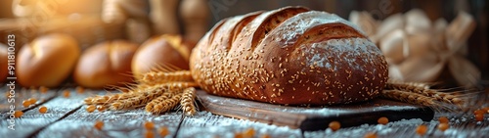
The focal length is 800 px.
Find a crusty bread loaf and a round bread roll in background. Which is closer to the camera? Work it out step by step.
Crusty bread loaf: pixel (289, 60), depth ≈ 96.2 cm
Round bread roll in background: pixel (106, 65), depth ≈ 140.5 cm
Depths: 96.2 < 140.5
Answer: crusty bread loaf
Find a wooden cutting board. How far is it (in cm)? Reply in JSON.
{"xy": [314, 112], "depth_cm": 90.9}
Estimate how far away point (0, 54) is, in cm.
145.1
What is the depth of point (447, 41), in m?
1.379
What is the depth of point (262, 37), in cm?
101.8
